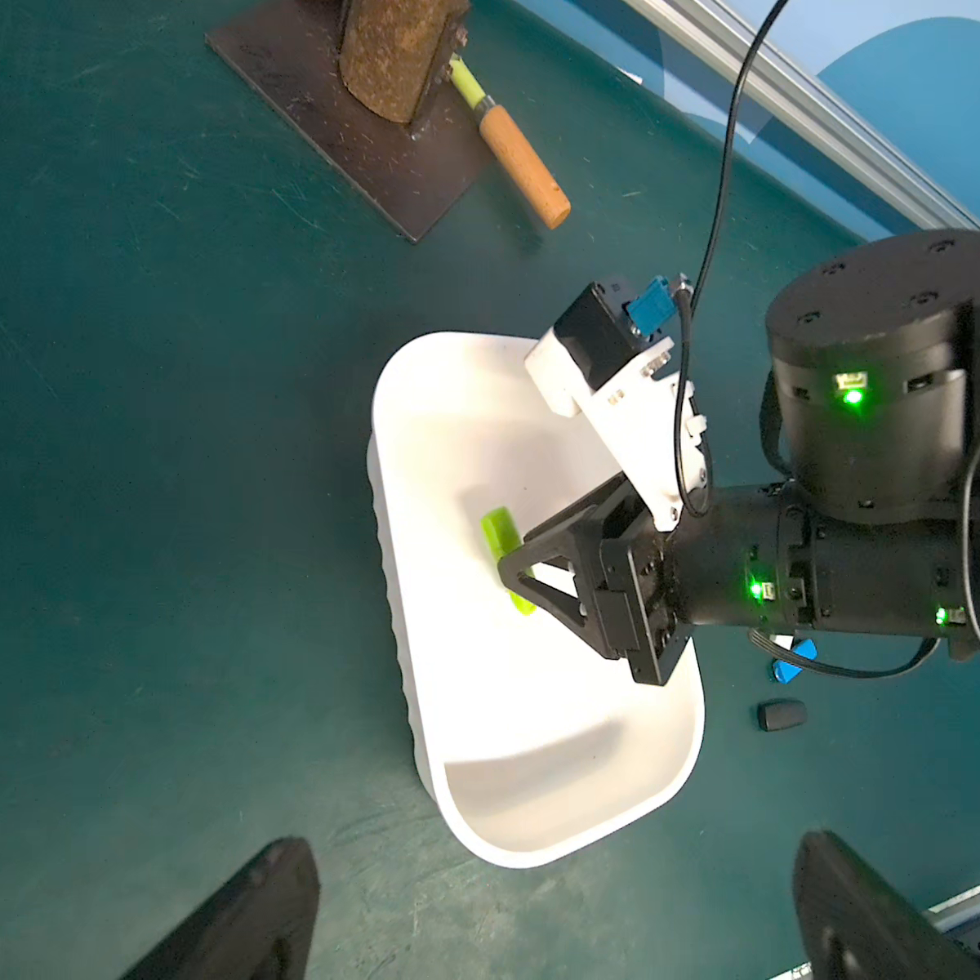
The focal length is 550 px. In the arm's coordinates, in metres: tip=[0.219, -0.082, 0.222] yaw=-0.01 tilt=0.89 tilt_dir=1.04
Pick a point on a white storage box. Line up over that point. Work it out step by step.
White storage box: at (555, 750)
Where the gripper would land: (339, 729)
Gap right in the picture ≈ 0.119 m
Gap up in the picture ≈ -0.016 m
Picture right, in the arm's axes = (cos(yaw), sin(yaw)) = (cos(-0.01), sin(-0.01)) = (1.000, -0.010)
Picture up, in the arm's axes = (-sin(yaw), cos(yaw)) = (0.010, 1.000)
Move = gap right × picture right + gap up × picture up = 0.119 × (1.000, -0.010) + (-0.016) × (0.010, 1.000) = (0.119, -0.017) m
Target = tip + move = (0.219, -0.082) + (0.119, -0.017) = (0.338, -0.099) m
Distance to move = √(0.119² + (-0.017)²) = 0.120 m
Lined up to begin with (within 0.02 m)? 0.120 ≥ 0.02, so no
